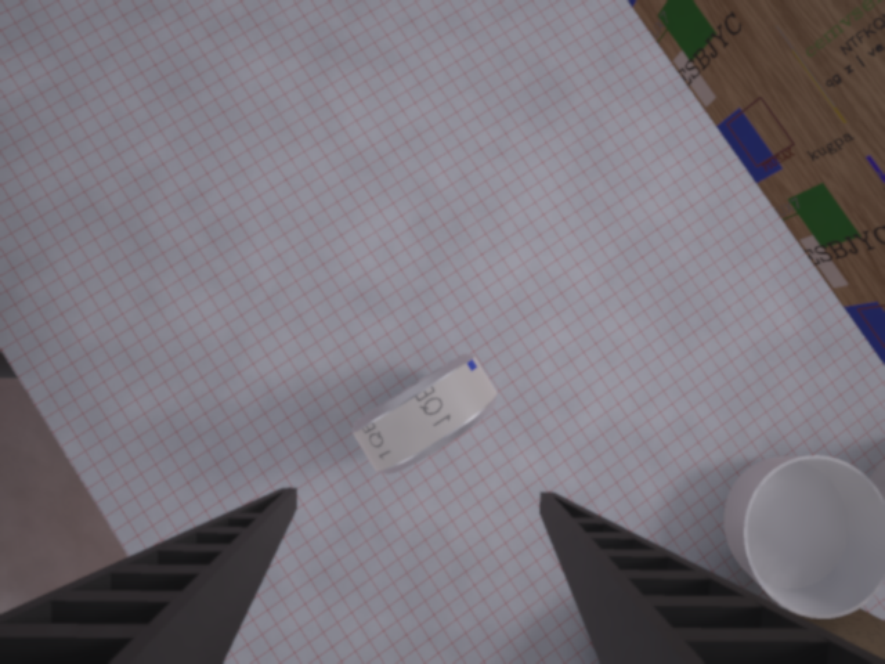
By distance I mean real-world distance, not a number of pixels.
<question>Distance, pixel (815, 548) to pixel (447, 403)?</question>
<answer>~29.5 cm</answer>
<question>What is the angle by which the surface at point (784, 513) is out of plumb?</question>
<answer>~90 deg</answer>
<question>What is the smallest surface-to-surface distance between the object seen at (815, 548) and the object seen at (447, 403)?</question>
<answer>~18.0 cm</answer>
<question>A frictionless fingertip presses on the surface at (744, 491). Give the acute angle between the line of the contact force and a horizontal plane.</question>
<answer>~11 deg</answer>
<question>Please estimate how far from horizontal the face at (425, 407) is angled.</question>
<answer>~2 deg</answer>
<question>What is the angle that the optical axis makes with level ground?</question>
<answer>~84 deg</answer>
